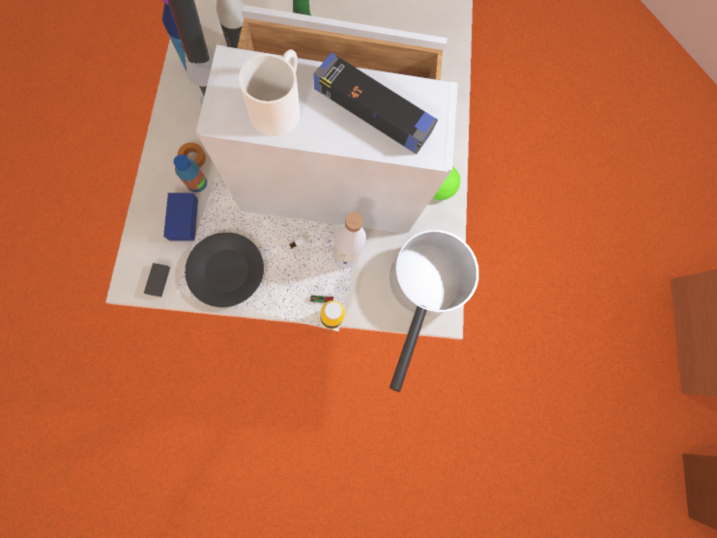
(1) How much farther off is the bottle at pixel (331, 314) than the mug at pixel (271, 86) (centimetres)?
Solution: 11.5 cm
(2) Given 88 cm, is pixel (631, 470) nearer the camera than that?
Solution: nope
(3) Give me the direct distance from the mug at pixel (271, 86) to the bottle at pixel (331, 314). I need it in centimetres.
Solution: 38.4 cm
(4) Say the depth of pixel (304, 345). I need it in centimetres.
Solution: 151.4 cm
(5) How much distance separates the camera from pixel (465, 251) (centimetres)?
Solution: 81.4 cm
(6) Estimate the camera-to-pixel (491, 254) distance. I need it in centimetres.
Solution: 167.0 cm
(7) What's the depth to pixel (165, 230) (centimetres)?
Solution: 80.8 cm
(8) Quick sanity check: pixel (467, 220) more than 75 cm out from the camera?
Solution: yep
